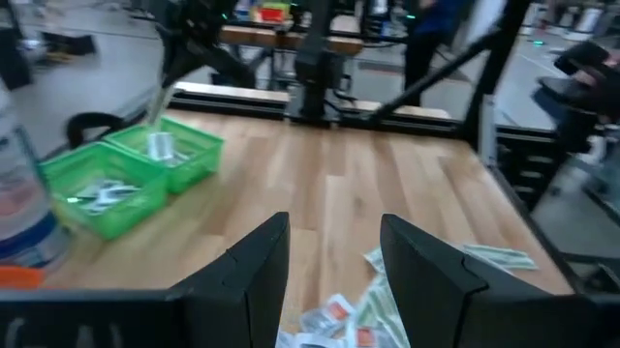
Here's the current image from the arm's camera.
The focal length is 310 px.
Prompt: State the gripper-frame displacement from the fingertips to the wipe packet at pixel (322, 320).
A) 0.0 centimetres left, 19.8 centimetres down and 15.9 centimetres forward
B) 0.0 centimetres left, 19.8 centimetres up and 15.9 centimetres forward
Response: A

